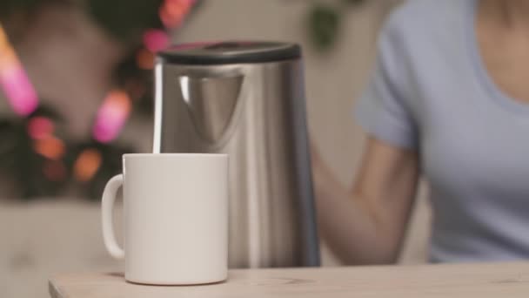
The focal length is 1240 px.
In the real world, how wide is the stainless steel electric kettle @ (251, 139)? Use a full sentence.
The stainless steel electric kettle @ (251, 139) is approximately 14.1 cm in width.

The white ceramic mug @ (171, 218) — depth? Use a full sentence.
The distance between the lens and the white ceramic mug @ (171, 218) is 93.7 cm.

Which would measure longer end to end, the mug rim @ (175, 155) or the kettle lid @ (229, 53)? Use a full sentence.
Going by longest dimension, the larger of the mug rim @ (175, 155) and the kettle lid @ (229, 53) is the kettle lid.

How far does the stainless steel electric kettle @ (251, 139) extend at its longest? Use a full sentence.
The estimate for the length of the stainless steel electric kettle @ (251, 139) is 21.7 cm.

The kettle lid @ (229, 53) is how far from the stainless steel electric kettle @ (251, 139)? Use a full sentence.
The Euclidean distance from the stainless steel electric kettle @ (251, 139) to the kettle lid @ (229, 53) measures 8.0 cm.

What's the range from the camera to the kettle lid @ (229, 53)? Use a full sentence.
The z-distance from the camera to the kettle lid @ (229, 53) is 111.0 cm.

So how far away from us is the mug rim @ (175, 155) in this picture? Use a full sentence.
By my estimate, the mug rim @ (175, 155) is 93.3 cm from the camera.

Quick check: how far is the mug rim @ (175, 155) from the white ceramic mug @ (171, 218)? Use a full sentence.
The estimated distance from the white ceramic mug @ (171, 218) to the mug rim @ (175, 155) is 4.8 cm.

